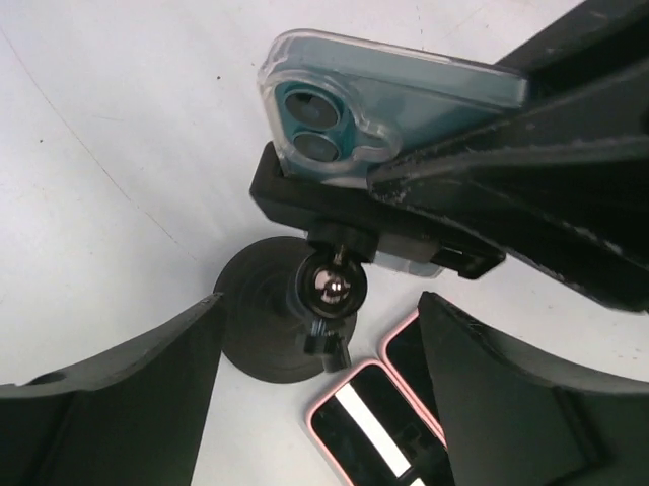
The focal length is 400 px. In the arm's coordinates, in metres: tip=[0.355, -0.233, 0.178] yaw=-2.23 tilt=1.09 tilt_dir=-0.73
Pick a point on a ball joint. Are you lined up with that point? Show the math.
Ball joint: at (334, 285)
Spot straight below the gripper: (322, 293)
Offset right in the image: about 0.005 m
Offset up in the image: about 0.004 m
Image right, in the arm's axes = (cos(yaw), sin(yaw)) = (cos(-2.23), sin(-2.23)) = (-0.612, -0.790)
Image up, in the arm's axes = (-sin(yaw), cos(yaw)) = (0.790, -0.612)
Move = offset right * image right + offset up * image up = 0.005 * (-0.612, -0.790) + 0.004 * (0.790, -0.612) = (0.000, -0.006) m
New position = tip + move = (0.355, -0.233) + (0.000, -0.006) = (0.355, -0.239) m
Length of the move = sqrt(0.000^2 + (-0.006)^2) = 0.006 m
Lined up (within 0.02 m)? 0.006 < 0.02, so yes
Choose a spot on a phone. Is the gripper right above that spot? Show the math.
Phone: at (426, 85)
Spot straight below the gripper: (322, 293)
Offset right in the image: about 0.016 m
Offset up in the image: about 0.043 m
Image right, in the arm's axes = (cos(yaw), sin(yaw)) = (cos(-2.23), sin(-2.23)) = (-0.612, -0.790)
Image up, in the arm's axes = (-sin(yaw), cos(yaw)) = (0.790, -0.612)
Move = offset right * image right + offset up * image up = 0.016 * (-0.612, -0.790) + 0.043 * (0.790, -0.612) = (0.024, -0.039) m
New position = tip + move = (0.355, -0.233) + (0.024, -0.039) = (0.379, -0.272) m
Length of the move = sqrt(0.024^2 + (-0.039)^2) = 0.046 m
Lined up (within 0.02 m)? 0.046 >= 0.02, so no
